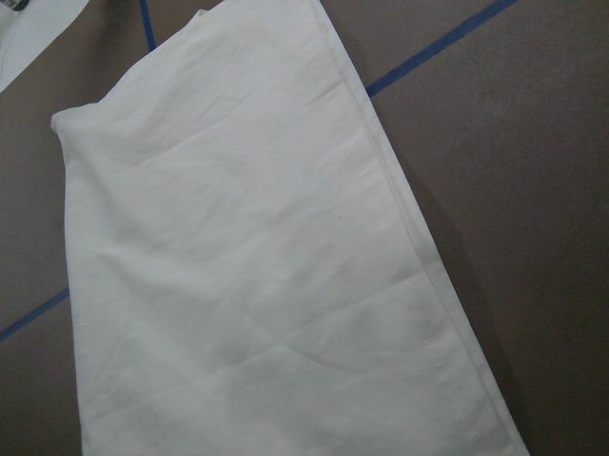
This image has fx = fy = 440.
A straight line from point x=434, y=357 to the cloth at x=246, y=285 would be 145 millimetres long.
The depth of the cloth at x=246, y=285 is 332 millimetres.
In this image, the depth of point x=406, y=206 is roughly 289 millimetres.
